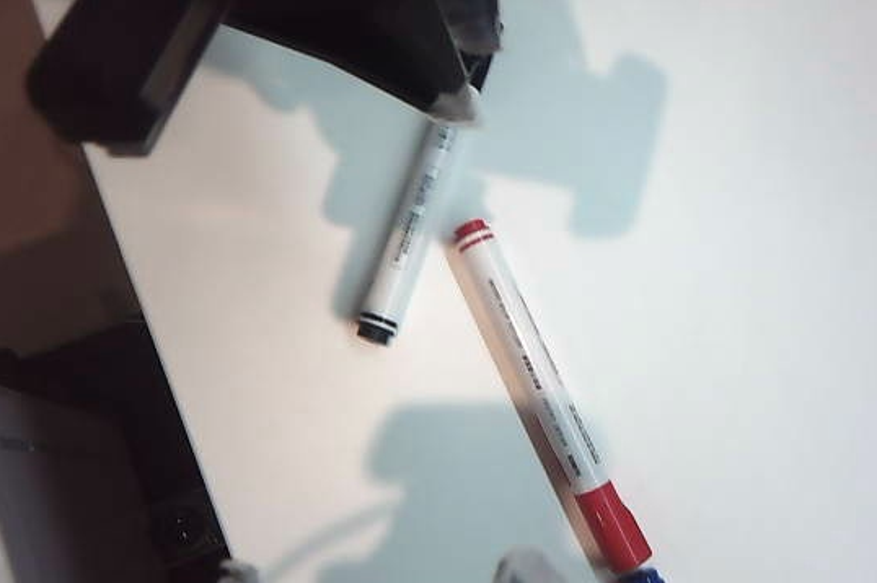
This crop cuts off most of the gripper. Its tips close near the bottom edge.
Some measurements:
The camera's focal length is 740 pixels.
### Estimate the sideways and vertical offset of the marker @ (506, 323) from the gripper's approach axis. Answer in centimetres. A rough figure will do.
3cm to the right; 8cm down

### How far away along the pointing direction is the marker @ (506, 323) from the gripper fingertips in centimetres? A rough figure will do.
approx. 18cm

